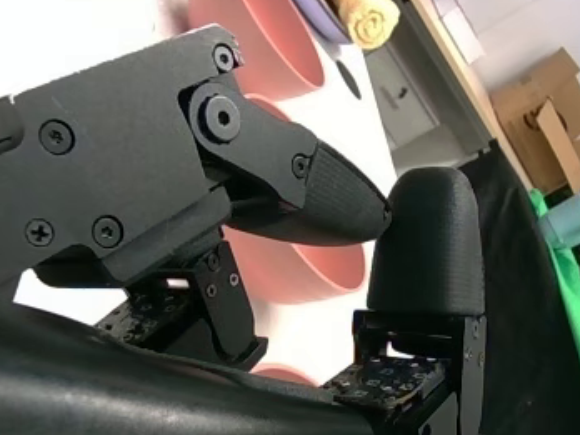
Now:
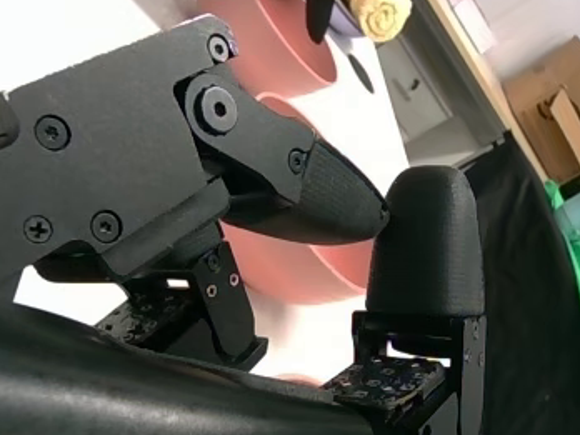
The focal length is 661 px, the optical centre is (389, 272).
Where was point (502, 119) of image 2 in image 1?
[488, 128]
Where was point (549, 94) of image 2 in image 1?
[535, 104]
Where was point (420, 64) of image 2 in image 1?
[408, 72]
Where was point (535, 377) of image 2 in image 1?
[518, 383]
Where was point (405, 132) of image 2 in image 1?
[392, 139]
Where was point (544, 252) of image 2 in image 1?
[527, 259]
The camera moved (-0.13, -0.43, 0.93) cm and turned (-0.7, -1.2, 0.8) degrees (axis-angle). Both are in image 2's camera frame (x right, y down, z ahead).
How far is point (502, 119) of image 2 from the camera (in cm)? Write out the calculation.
Match in image 1: (488, 128)
Lens distortion: small
With the camera's turn undone = (488, 128) rotated by (0.7, 1.2, -0.8) degrees = (500, 118)
Disparity in x = 500 − 502 = -2 px, too small to triangulate
Depth by eye ≈ 201.3 cm
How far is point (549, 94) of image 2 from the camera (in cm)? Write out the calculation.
Match in image 1: (535, 104)
Lens distortion: small
With the camera's turn undone = (535, 104) rotated by (0.7, 1.2, -0.8) degrees = (548, 92)
Disparity in y = 92 − 94 = -2 px, too small to triangulate
Depth by eye ≈ 217.3 cm
